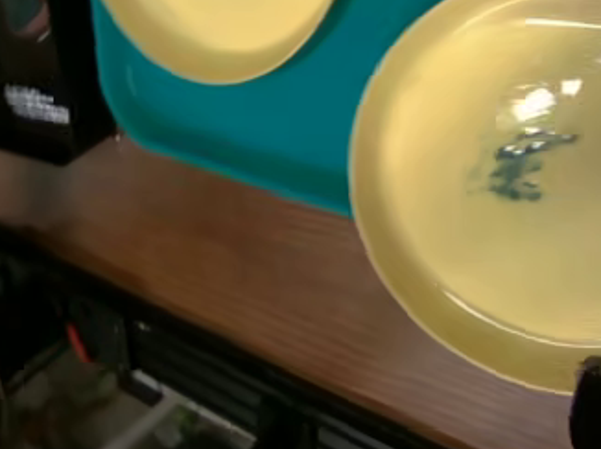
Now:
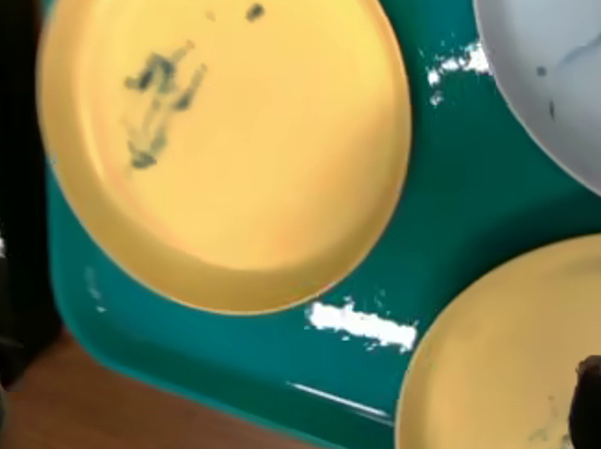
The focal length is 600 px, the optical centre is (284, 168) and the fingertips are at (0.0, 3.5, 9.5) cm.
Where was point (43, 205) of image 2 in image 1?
[88, 14]
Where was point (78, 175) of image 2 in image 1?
out of view
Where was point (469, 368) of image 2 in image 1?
[412, 116]
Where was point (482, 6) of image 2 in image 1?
out of view
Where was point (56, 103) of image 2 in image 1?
out of view
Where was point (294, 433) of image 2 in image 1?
[285, 192]
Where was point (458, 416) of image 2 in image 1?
[406, 163]
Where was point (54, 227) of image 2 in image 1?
[98, 32]
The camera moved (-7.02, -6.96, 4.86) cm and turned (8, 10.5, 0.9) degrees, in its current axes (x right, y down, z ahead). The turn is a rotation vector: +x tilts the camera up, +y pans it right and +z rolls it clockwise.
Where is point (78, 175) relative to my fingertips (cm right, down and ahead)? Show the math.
Match in image 1: out of view, so can't triangulate
Depth ≈ 31.1 cm
Right of the camera = (x − centre x) × depth / focal length = (78 − 284) × 31.1 / 600 = -10.7 cm
Down from the camera = (y − centre y) × depth / focal length = (175 − 168) × 31.1 / 600 = 0.4 cm
From the fingertips = (right, down, depth) − fingertips = (-10.7, 0.4, 31.1) − (0.0, 3.5, 9.5) = (-10.7, -3.1, 21.6) cm
Between the fingers? no
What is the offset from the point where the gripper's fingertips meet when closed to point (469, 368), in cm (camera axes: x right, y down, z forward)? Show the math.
Match in image 1: (412, 116)
Lens distortion: small
Without the rotation = (412, 116) rotated by (-8, -10.5, -0.9) degrees = (300, 199)
Disparity in x = 300 − 469 = -169 px
Pixels from centre = 300 − 284 = 16 px
Depth = (focal length × move right − pixels from centre × move ahead) / disparity = (600 × (-7.02) − 16 × 4.86) / (-169) = (-4212 − 77.76) / (-169) = -4289.76 / (-169) = 25.4 cm
Right of the camera = (x − centre x) × depth / focal length = (469 − 284) × 25.4 / 600 = 7.8 cm
Down from the camera = (y − centre y) × depth / focal length = (368 − 168) × 25.4 / 600 = 8.5 cm
From the fingertips = (right, down, depth) − fingertips = (7.8, 8.5, 25.4) − (0.0, 3.5, 9.5) = (7.8, 5.0, 15.9) cm
Between the fingers? no
